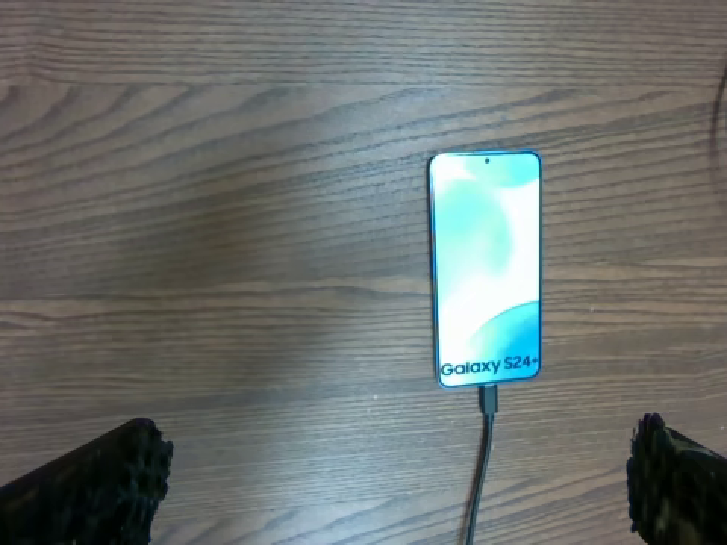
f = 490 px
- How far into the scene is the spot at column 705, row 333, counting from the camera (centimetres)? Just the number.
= 35.9
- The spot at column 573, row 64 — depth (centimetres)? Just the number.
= 31.5
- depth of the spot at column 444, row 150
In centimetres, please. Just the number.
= 31.7
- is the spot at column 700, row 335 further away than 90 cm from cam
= No.
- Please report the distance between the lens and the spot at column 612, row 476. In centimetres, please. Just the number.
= 37.2
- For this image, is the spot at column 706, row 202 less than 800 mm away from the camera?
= Yes.
